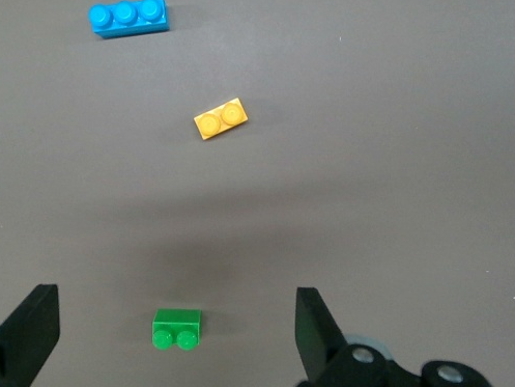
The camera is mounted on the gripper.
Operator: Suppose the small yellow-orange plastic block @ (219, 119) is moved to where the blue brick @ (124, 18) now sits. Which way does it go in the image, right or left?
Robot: left
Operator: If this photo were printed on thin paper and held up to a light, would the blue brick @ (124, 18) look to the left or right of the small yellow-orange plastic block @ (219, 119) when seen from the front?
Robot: left
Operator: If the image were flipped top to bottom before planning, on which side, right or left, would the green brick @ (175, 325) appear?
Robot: left
